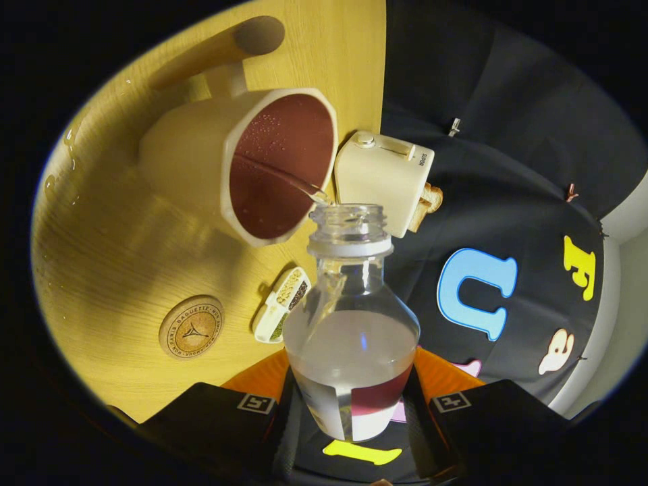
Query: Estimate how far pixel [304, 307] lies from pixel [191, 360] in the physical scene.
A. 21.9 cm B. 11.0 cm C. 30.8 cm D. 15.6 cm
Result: A.
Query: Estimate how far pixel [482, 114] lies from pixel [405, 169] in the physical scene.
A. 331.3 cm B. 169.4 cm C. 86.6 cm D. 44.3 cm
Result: C.
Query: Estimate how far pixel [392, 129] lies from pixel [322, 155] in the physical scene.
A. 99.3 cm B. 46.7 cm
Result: A.
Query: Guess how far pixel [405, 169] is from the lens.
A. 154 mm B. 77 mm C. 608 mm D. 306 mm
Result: D.
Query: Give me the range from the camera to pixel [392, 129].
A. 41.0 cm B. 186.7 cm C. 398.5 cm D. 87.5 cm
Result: D.
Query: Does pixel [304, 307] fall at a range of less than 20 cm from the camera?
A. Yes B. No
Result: A.
